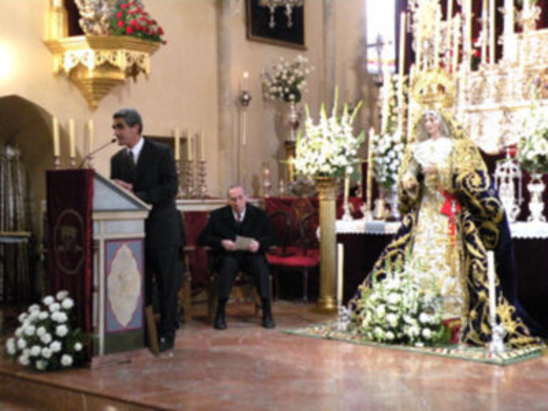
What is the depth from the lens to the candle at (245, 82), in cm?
980.0
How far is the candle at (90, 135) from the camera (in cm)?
820.0
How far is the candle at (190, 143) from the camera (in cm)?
900.0
